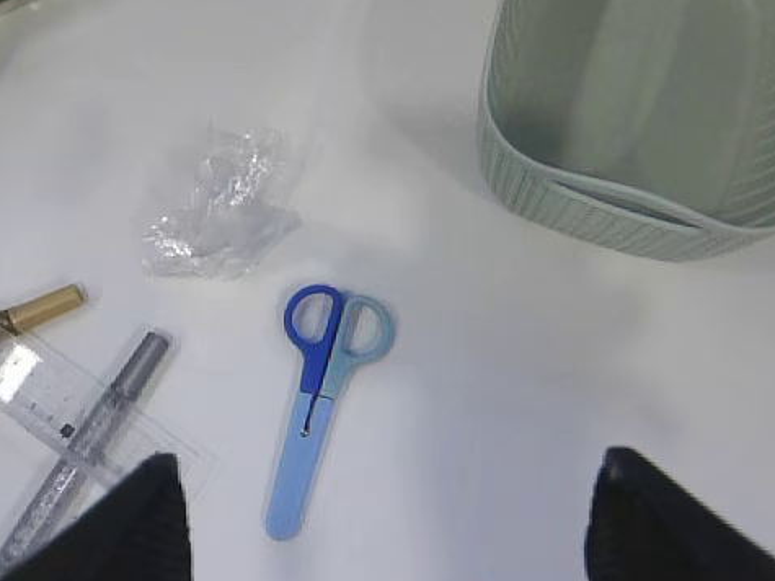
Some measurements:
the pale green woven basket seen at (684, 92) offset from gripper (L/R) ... right 0.169 metres
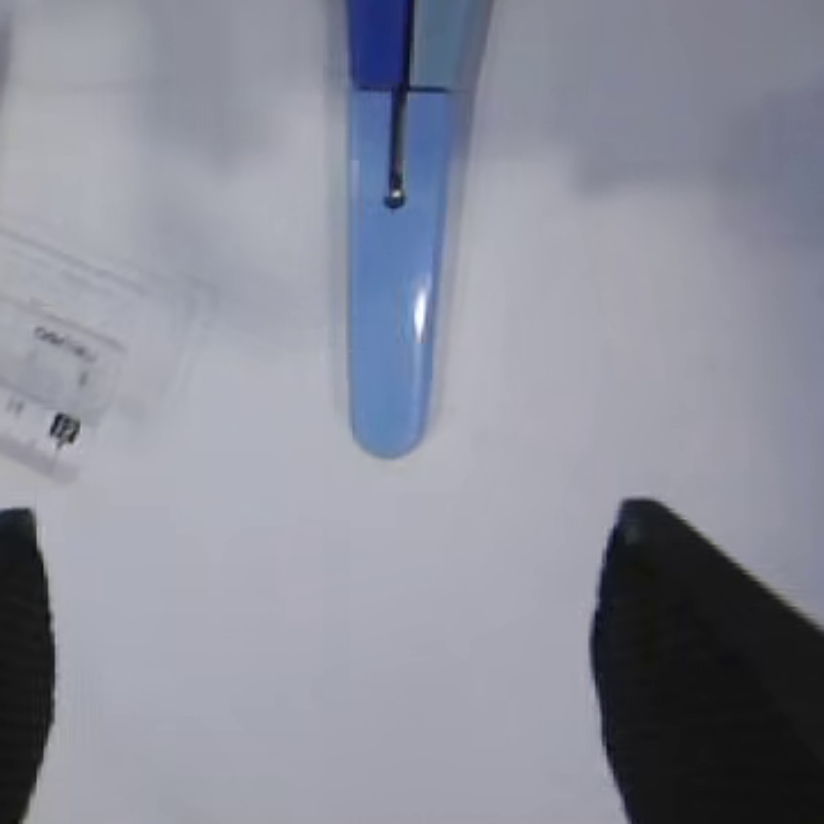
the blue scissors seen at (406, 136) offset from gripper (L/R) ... right 0.017 metres
